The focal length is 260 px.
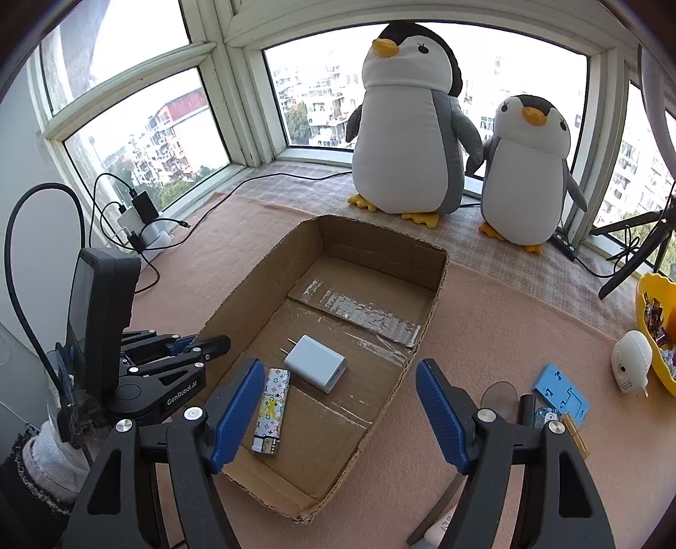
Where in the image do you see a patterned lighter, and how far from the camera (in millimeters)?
(271, 410), 208 millimeters

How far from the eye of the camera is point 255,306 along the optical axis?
0.27 meters

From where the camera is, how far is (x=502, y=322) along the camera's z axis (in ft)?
0.80

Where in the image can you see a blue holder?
(560,395)

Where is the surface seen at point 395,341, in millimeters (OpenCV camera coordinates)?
(55, 46, 247)

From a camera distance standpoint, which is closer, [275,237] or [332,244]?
[332,244]

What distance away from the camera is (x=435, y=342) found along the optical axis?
24.5 centimetres

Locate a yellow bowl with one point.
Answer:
(655, 296)

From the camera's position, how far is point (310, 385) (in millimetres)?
232

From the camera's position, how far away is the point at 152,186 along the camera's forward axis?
17.72 inches

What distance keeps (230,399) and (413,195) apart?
34.3 cm

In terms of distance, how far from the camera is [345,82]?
1.287ft

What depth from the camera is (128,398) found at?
107mm

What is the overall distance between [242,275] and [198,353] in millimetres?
184

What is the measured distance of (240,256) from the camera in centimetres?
37.5

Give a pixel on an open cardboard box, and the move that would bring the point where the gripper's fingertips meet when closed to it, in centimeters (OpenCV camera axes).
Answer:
[254,287], offset (-8.8, -4.3, 12.9)

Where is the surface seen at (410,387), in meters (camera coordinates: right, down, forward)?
(0.065, 0.085, 0.222)

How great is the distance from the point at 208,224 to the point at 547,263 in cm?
58.7

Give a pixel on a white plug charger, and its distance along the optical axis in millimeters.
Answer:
(317, 368), 220 millimeters

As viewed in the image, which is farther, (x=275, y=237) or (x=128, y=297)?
(x=275, y=237)

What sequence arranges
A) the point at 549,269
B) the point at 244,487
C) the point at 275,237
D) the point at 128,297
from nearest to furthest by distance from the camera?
the point at 128,297 → the point at 244,487 → the point at 549,269 → the point at 275,237

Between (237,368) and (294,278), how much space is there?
12.2cm
